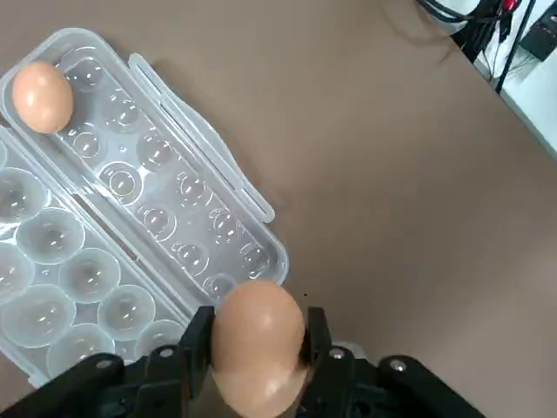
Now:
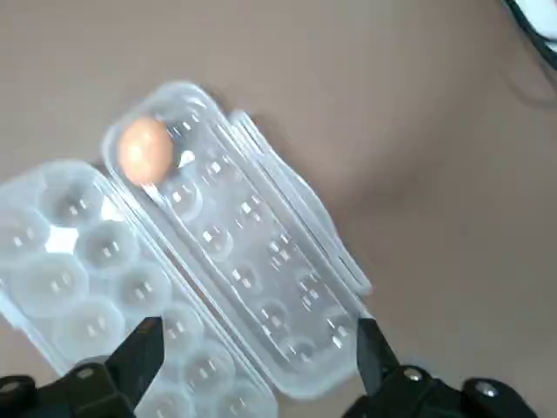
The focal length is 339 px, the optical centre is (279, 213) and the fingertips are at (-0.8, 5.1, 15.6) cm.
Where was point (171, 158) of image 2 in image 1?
[72, 105]
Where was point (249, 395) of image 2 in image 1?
[173, 332]
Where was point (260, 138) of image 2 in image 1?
[157, 79]
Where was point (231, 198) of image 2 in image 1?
[138, 142]
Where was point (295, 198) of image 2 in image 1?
[196, 134]
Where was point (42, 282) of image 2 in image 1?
out of view
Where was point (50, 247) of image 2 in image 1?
out of view
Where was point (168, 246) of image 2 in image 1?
[77, 192]
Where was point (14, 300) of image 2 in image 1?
out of view
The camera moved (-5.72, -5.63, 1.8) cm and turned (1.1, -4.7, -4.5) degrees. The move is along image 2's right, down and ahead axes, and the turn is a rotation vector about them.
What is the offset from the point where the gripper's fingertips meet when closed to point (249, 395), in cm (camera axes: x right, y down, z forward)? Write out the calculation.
Same point in image 1: (173, 332)
Lens distortion: small
Without the rotation = (173, 332) rotated by (-1.1, 4.7, 4.5) degrees = (193, 329)
Parallax in y = 329 - 395 = -66 px
Pixels from centre = 329 - 213 = 116 px
Depth = (focal length * move down - pixels from centre * move ahead) / parallax = (339 * (-5.63) - 116 * 1.8) / (-66) = (-1908.57 - 208.8) / (-66) = -2117.37 / (-66) = 32.1 cm
Right of the camera ≈ -2.9 cm
Down from the camera ≈ 17.4 cm
From the fingertips = (right, down, depth) - fingertips = (-2.9, 17.4, 32.1) - (-0.8, 5.1, 15.6) = (-2.1, 12.3, 16.5) cm
Between the fingers? no
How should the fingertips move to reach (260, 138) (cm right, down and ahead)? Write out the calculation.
Same point in image 1: (157, 79)
Lens distortion: small
Without the rotation = (157, 79) rotated by (-1.1, 4.7, 4.5) degrees = (198, 82)
Parallax in x = 198 - 260 = -62 px
Pixels from centre = 198 - 279 = -81 px
Depth = (focal length * move right - pixels from centre * move ahead) / parallax = (339 * (-5.72) - (-81) * 1.8) / (-62) = (-1939.08 - (-145.8)) / (-62) = -1793.28 / (-62) = 28.9 cm
Right of the camera = (x - centre x) * depth / focal length = (260 - 279) * 28.9 / 339 = -1.6 cm
Down from the camera = (y - centre y) * depth / focal length = (138 - 213) * 28.9 / 339 = -6.4 cm
From the fingertips = (right, down, depth) - fingertips = (-1.6, -6.4, 28.9) - (-0.8, 5.1, 15.6) = (-0.8, -11.5, 13.3) cm
Between the fingers? no
